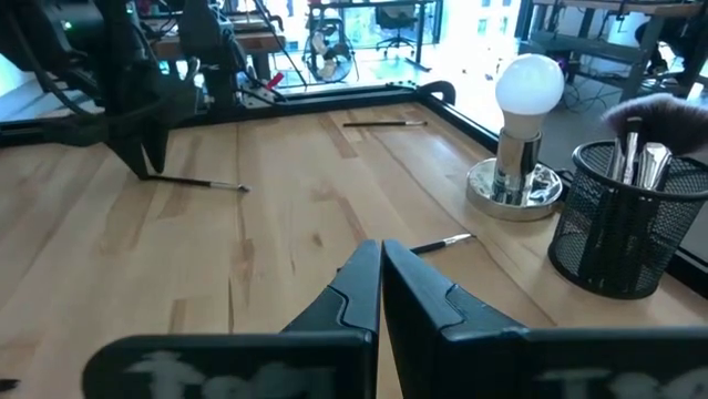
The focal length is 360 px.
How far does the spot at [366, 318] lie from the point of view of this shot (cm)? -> 6.2 cm, roughly.
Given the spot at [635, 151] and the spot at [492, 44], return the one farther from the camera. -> It's the spot at [492, 44].
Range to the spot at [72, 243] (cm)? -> Approximately 35.2 cm.
